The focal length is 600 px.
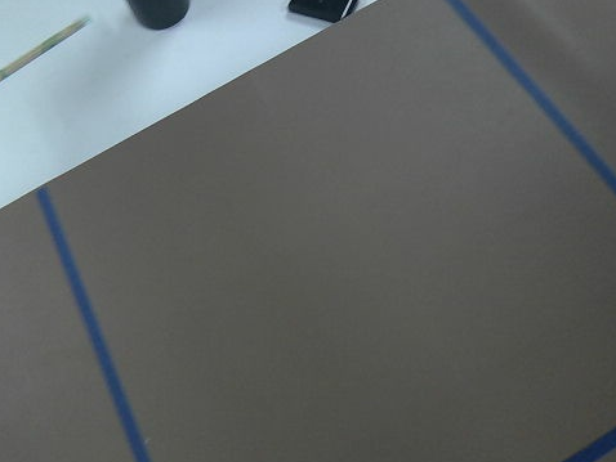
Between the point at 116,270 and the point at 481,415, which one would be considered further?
the point at 116,270

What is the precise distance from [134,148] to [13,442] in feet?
0.830

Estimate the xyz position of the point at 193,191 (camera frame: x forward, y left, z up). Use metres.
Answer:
(0.501, 0.096, 0.034)

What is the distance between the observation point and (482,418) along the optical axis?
1.350 feet

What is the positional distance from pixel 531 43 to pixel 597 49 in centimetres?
5.3

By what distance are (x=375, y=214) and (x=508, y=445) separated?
0.625 ft

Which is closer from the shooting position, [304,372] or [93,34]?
[304,372]

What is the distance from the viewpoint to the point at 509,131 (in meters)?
0.486

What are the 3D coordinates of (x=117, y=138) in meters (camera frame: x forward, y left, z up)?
(0.648, 0.207, 0.101)

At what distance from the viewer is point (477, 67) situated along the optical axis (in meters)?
0.511

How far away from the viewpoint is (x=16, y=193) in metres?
0.637

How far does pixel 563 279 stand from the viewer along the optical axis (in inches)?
17.28

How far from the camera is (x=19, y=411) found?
1.483 feet

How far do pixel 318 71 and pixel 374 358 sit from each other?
0.836 ft

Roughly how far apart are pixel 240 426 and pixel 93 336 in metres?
0.138

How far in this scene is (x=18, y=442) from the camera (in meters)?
0.444

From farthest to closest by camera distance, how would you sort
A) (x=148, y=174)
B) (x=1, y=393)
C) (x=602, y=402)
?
(x=148, y=174), (x=1, y=393), (x=602, y=402)

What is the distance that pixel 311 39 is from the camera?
21.33 inches

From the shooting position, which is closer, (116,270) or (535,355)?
(535,355)

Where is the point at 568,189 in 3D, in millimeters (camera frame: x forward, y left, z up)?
(463, -200, 32)

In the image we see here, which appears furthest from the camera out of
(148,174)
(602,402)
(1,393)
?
(148,174)

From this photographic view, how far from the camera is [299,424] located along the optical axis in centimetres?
42.4

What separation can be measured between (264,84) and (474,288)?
25.2cm
